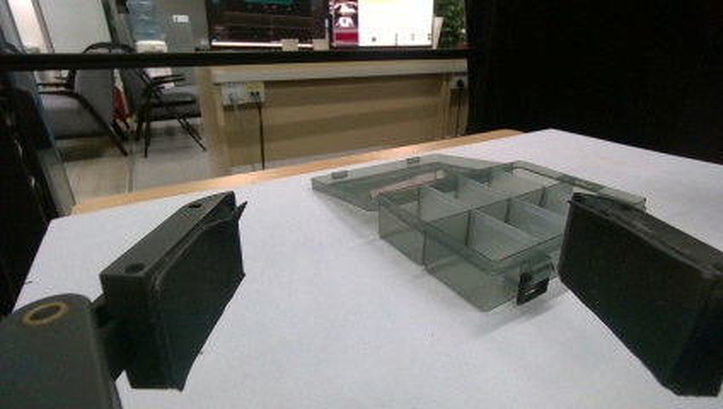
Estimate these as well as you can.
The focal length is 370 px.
Give a pixel on the open compartment box, and its distance along the optical axis in inches. (478, 213), 11.2 in
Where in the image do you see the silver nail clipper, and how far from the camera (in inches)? There isn't a silver nail clipper in this view.
